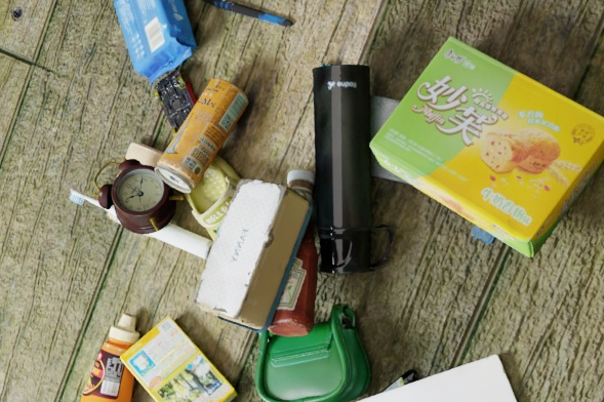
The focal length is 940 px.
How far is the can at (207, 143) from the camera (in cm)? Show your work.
Edges: (235, 85), (168, 186)
True size parallel to the image plane ≈ 15.4 cm
Size in the image = √((235 − 168)² + (186 − 85)²) = 121 px
Depth = focal length × true size / size in the image = 940 × 15.4 / 121 = 119.6 cm
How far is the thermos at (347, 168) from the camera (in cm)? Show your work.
Edges: (339, 64), (357, 272)
True size parallel to the image plane ≈ 24.8 cm
Size in the image = √((357 − 339)² + (272 − 64)²) = 209 px
Depth = focal length × true size / size in the image = 940 × 24.8 / 209 = 111.5 cm
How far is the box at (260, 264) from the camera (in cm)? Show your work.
Edges: (279, 184), (227, 320)
True size parallel to the image plane ≈ 17.1 cm
Size in the image = √((279 − 227)² + (320 − 184)²) = 146 px
Depth = focal length × true size / size in the image = 940 × 17.1 / 146 = 110.1 cm
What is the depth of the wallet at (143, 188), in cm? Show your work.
Edges: (139, 143), (139, 233)
True size parallel to the image plane ≈ 12.4 cm
Size in the image = 233 − 143 = 90 px
Depth = focal length × true size / size in the image = 940 × 12.4 / 90 = 129.5 cm
